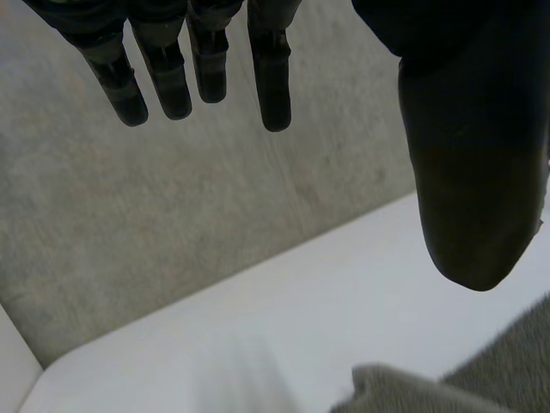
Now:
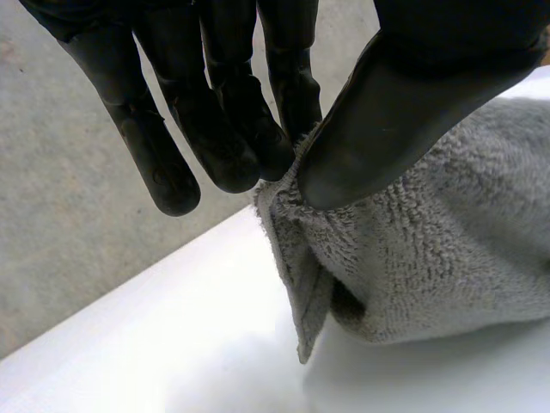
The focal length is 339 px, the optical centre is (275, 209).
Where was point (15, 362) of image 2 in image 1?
[85, 355]
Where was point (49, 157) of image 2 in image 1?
[133, 185]
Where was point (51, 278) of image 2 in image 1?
[122, 287]
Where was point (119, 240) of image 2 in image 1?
[181, 262]
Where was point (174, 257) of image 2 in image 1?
[225, 285]
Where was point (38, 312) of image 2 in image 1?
[108, 314]
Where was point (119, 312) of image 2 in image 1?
[170, 332]
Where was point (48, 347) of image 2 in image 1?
[110, 348]
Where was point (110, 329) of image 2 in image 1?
[159, 347]
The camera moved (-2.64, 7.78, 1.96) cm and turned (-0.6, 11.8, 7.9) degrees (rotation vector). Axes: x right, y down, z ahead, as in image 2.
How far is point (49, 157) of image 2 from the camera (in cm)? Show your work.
Match in image 1: (133, 185)
Lens distortion: small
Corrected for the turn = (133, 185) rotated by (0.6, -11.8, -7.9) degrees = (39, 206)
Shift in y = 206 - 157 = 49 px
Pixels from centre = 206 - 209 = -3 px
Depth = (focal length * move down - pixels from centre * move ahead) / shift = (339 * 7.78 - (-3) * 1.96) / 49 = (2637.42 - (-5.88)) / 49 = 2643.3 / 49 = 53.9 cm
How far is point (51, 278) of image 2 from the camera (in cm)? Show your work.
Match in image 1: (122, 287)
Lens distortion: small
Corrected for the turn = (122, 287) rotated by (0.6, -11.8, -7.9) degrees = (43, 321)
Shift in y = 321 - 278 = 43 px
Pixels from centre = 321 - 209 = 112 px
Depth = (focal length * move down - pixels from centre * move ahead) / shift = (339 * 7.78 - 112 * 1.96) / 43 = (2637.42 - 219.52) / 43 = 2417.9 / 43 = 56.2 cm
